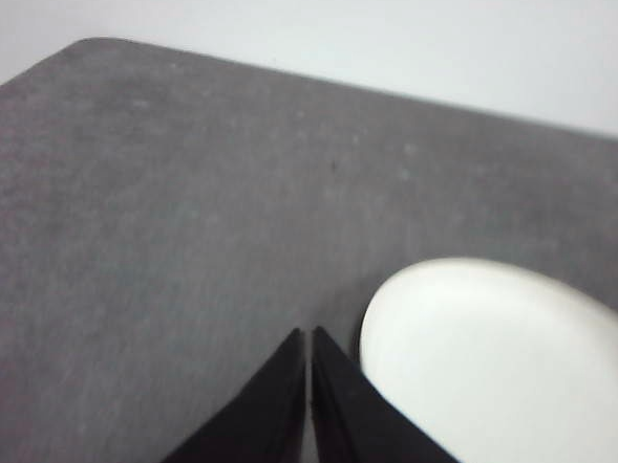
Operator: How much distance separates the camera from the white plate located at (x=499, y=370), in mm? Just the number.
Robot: 300
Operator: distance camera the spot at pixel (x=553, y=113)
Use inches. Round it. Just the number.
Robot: 29
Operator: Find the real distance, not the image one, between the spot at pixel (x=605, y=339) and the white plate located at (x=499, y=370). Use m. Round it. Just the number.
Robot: 0.11
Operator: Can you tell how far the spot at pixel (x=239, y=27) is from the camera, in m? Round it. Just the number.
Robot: 0.67
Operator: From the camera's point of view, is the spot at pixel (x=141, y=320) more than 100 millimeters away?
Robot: yep
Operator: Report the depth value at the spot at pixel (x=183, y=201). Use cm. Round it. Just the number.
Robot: 38
